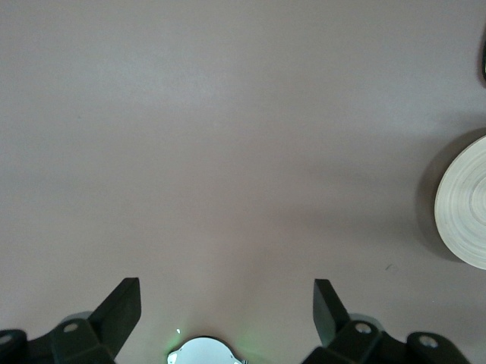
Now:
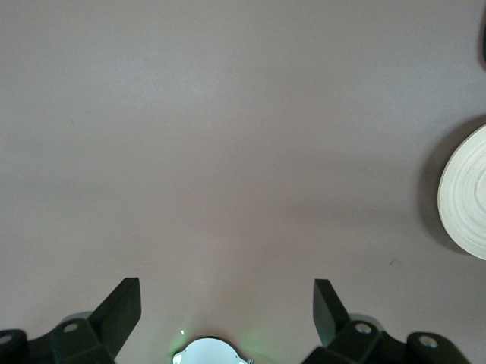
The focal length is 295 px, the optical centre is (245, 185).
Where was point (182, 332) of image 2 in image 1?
[178, 331]
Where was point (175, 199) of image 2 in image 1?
[178, 197]
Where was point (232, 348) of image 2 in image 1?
[228, 348]
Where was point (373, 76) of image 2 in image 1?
[377, 85]
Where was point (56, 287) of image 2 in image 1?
[52, 283]
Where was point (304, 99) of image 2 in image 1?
[310, 105]
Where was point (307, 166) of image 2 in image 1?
[310, 170]
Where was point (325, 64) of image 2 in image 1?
[332, 71]
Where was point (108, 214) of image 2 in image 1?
[110, 211]
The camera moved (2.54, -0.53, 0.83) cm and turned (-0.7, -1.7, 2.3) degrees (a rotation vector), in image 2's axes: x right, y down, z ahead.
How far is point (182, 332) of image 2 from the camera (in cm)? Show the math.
In image 1: (178, 331)
Lens distortion: small
Without the rotation = (178, 331) rotated by (0.7, 1.7, -2.3) degrees = (193, 328)
Parallax in x = 193 - 182 = 11 px
Pixels from centre = 193 - 245 = -52 px
Depth = (focal length · move right - pixels from centre · move ahead) / parallax = (295 · 2.54 - (-52) · 0.83) / 11 = (749.3 - (-43.16)) / 11 = 792.46 / 11 = 72.0 cm
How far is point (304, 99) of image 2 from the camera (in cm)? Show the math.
In image 1: (310, 105)
Lens distortion: small
Without the rotation = (310, 105) rotated by (0.7, 1.7, -2.3) degrees = (316, 98)
Parallax in x = 316 - 304 = 12 px
Pixels from centre = 316 - 245 = 71 px
Depth = (focal length · move right - pixels from centre · move ahead) / parallax = (295 · 2.54 - 71 · 0.83) / 12 = (749.3 - 58.93) / 12 = 690.37 / 12 = 57.5 cm
